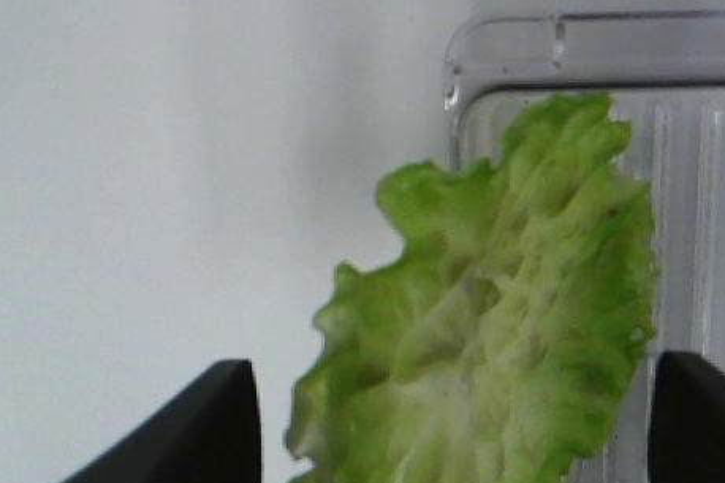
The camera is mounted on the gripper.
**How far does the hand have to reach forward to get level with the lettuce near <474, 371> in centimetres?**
2.3 centimetres

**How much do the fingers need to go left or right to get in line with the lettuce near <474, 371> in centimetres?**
Right: 0.5 centimetres

